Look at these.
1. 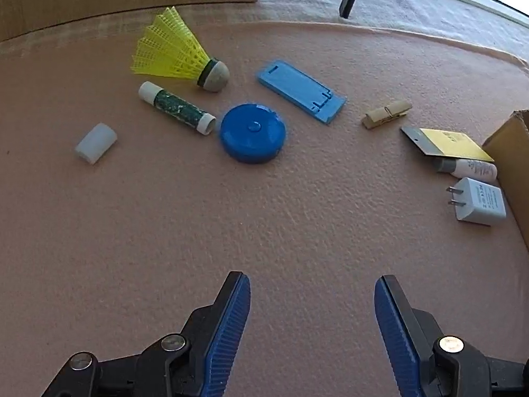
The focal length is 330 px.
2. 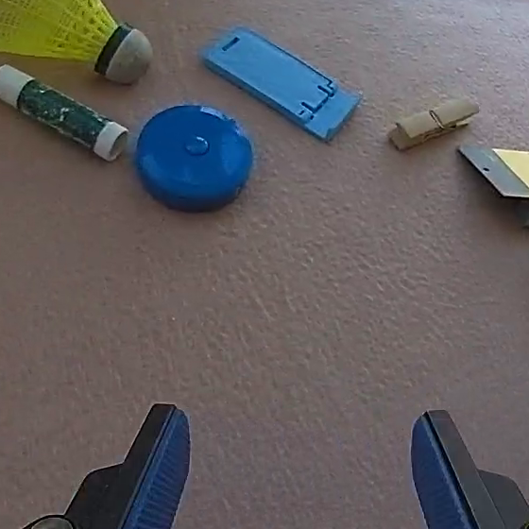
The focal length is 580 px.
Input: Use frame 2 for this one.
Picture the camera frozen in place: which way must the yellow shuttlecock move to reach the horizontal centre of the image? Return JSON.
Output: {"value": "right"}
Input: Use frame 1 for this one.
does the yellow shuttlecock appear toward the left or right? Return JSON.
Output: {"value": "left"}
